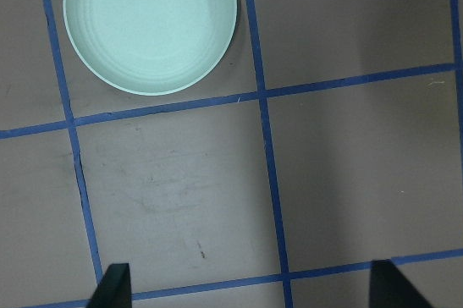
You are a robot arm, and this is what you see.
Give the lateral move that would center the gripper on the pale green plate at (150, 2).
93 mm to the left
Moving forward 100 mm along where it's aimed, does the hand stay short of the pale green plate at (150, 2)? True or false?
true
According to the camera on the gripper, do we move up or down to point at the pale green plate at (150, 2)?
up
